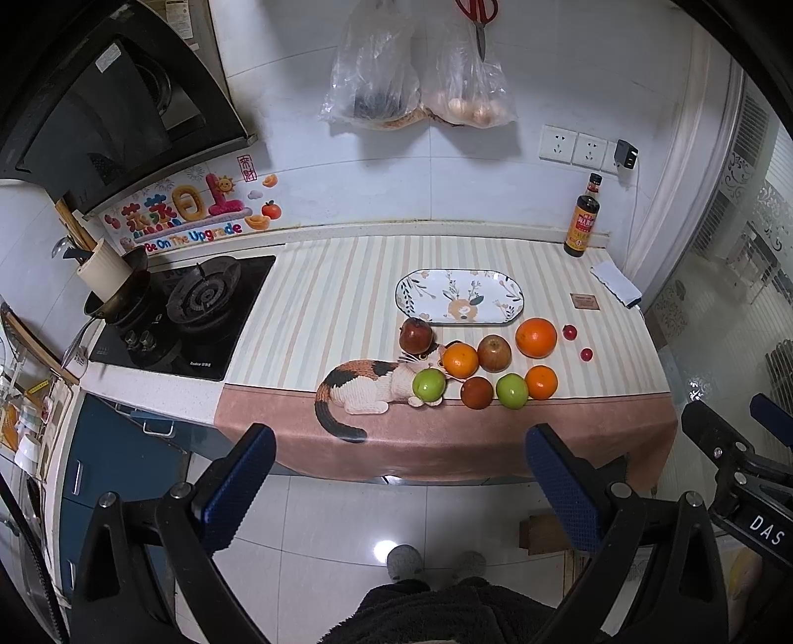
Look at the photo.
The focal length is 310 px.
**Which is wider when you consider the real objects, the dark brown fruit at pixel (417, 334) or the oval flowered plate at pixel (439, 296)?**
The oval flowered plate

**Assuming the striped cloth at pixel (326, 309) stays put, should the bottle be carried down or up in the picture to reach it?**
Down

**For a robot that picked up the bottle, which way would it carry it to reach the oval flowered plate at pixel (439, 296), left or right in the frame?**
Left

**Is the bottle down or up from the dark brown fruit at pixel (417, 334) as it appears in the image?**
Up

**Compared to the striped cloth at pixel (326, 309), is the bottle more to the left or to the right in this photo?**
Right

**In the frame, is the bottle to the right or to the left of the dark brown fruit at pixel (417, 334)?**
Right

